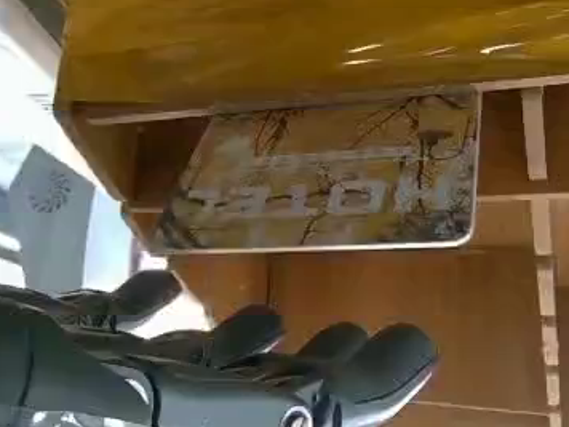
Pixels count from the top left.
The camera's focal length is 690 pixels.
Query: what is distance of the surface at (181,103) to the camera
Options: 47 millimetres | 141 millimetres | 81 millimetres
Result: 141 millimetres
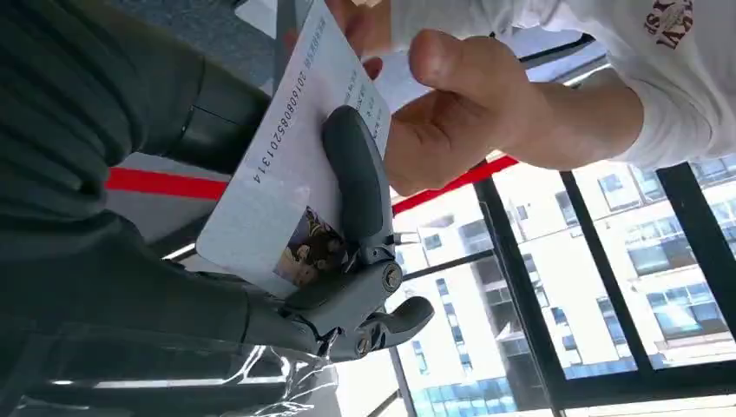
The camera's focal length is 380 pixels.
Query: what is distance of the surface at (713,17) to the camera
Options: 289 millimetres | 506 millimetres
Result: 506 millimetres
